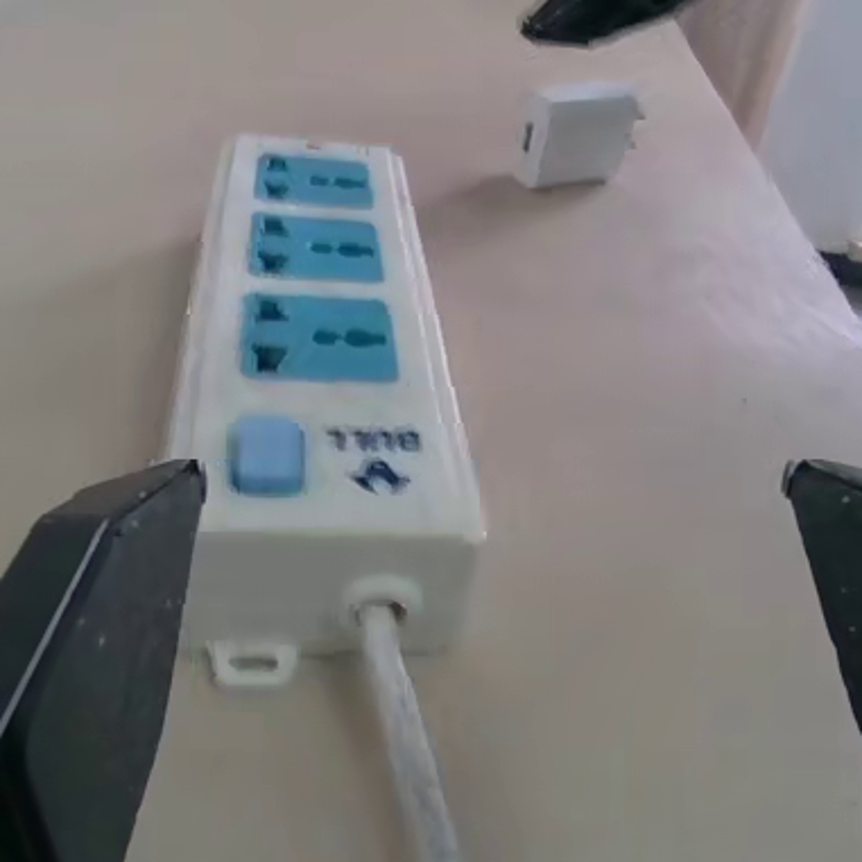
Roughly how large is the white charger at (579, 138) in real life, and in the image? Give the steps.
True size ≈ 3.7 cm
Opposite edges: (579, 84), (579, 182)
Size in pixels = 182 − 84 = 98 px
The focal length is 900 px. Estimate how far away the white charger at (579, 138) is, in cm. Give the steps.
Depth = focal length × true size / size in pixels = 900 × 3.7 / 98 = 34.0 cm
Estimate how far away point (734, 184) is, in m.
0.38
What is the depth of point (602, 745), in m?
0.16
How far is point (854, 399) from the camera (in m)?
0.26
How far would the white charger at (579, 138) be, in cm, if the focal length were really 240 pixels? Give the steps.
Depth = focal length × true size / size in pixels = 240 × 3.7 / 98 = 9.1 cm
